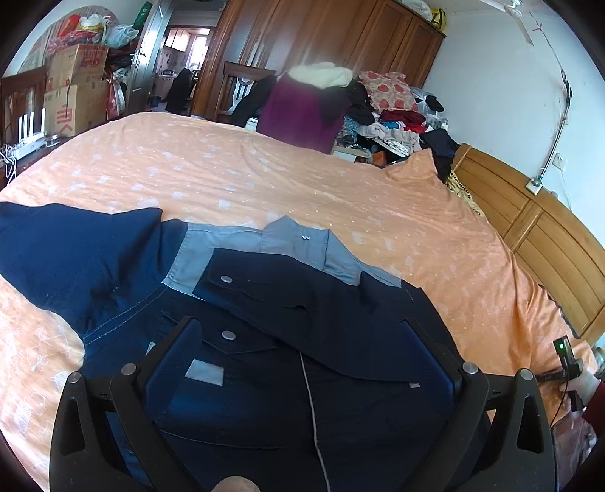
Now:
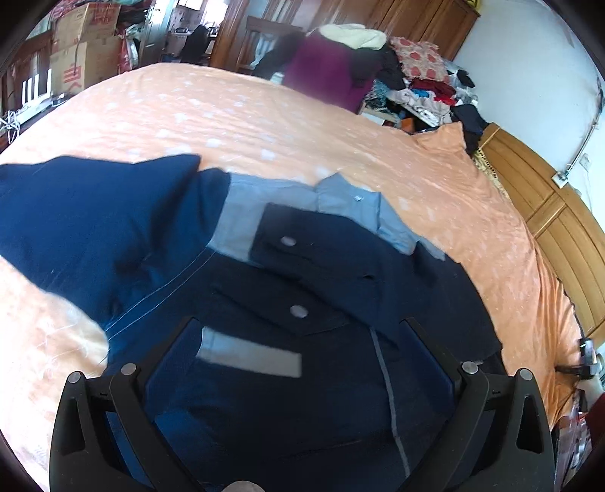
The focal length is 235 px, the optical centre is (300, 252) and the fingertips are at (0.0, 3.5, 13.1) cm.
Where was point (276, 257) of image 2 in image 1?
[214, 292]
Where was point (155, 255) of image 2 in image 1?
[122, 288]
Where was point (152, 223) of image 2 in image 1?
[119, 264]
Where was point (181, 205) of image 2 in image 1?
[145, 250]
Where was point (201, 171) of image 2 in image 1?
[163, 221]
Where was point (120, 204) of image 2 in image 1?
[97, 248]
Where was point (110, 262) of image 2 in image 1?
[88, 290]
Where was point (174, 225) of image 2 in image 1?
[137, 266]
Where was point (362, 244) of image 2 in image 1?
[298, 279]
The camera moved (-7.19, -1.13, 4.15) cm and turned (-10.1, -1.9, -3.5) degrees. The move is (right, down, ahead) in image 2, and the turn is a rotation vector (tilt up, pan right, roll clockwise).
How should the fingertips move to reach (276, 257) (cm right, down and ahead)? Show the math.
Same point in image 1: (214, 292)
Lens distortion: too large to triangulate
Depth ≈ 23.9 cm
Right of the camera = (x − centre x) × depth / focal length = (276 − 300) × 23.9 / 235 = -2.4 cm
Down from the camera = (y − centre y) × depth / focal length = (257 − 252) × 23.9 / 235 = 0.5 cm
From the fingertips = (right, down, depth) − fingertips = (-2.4, 0.5, 23.9) − (0.0, 3.5, 13.1) = (-2.4, -3.0, 10.8) cm
Is that point where the fingertips would close? no
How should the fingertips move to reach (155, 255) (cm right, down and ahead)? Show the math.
Same point in image 1: (122, 288)
Lens distortion: too large to triangulate
Depth ≈ 17.6 cm
Right of the camera ≈ -12.5 cm
Down from the camera ≈ 0.3 cm
From the fingertips = (right, down, depth) − fingertips = (-12.5, 0.3, 17.6) − (0.0, 3.5, 13.1) = (-12.5, -3.2, 4.5) cm
Is that point where the fingertips would close? no
